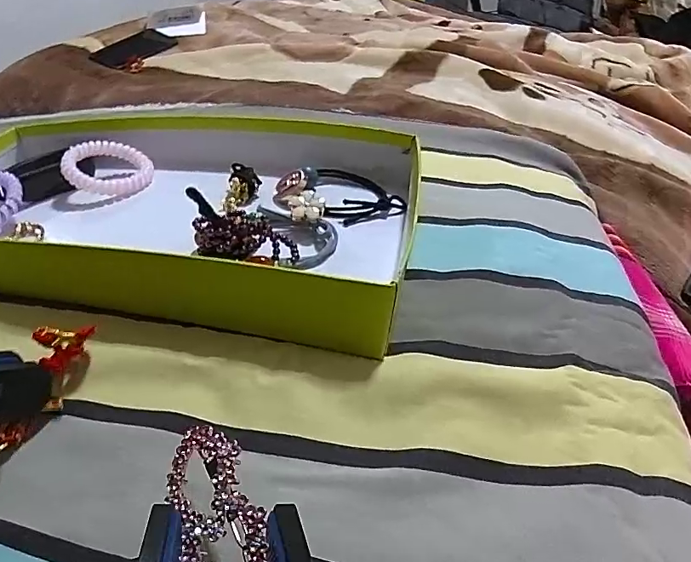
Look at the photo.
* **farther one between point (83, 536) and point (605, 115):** point (605, 115)
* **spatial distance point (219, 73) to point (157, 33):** 0.261 meters
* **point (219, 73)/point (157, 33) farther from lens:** point (157, 33)
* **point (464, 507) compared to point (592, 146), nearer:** point (464, 507)
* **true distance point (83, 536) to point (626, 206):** 0.541 meters
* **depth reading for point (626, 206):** 0.485 meters
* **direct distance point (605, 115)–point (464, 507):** 0.789 meters
